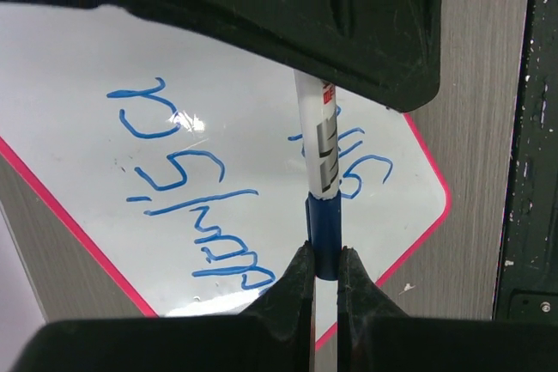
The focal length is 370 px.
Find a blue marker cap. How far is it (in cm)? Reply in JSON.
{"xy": [322, 210], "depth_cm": 12.0}
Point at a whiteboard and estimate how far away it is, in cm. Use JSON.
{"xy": [137, 116], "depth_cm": 24.8}
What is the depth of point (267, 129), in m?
0.29
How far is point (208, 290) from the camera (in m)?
0.27
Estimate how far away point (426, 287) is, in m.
0.45
